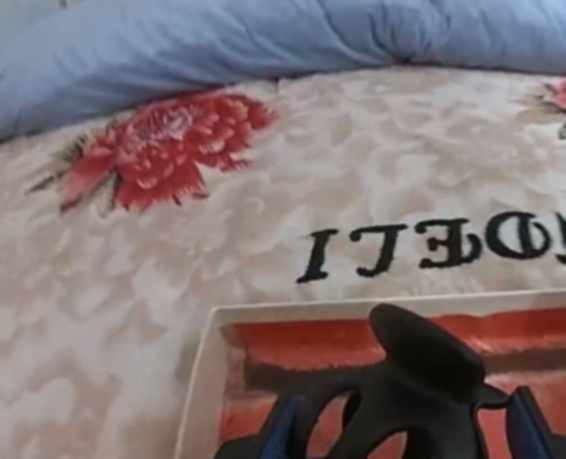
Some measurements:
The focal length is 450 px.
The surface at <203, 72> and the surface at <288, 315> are 45.3 cm apart.
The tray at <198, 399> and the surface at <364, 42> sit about 49.5 cm from each other.
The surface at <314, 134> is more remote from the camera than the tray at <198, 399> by 25.0 cm.
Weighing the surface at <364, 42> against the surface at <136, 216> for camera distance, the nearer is the surface at <136, 216>.
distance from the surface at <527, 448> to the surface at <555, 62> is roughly 59.0 cm
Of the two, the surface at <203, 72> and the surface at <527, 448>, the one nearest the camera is the surface at <527, 448>.
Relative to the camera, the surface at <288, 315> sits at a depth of 22.0 cm.
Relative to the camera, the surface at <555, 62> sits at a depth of 50.0 cm.
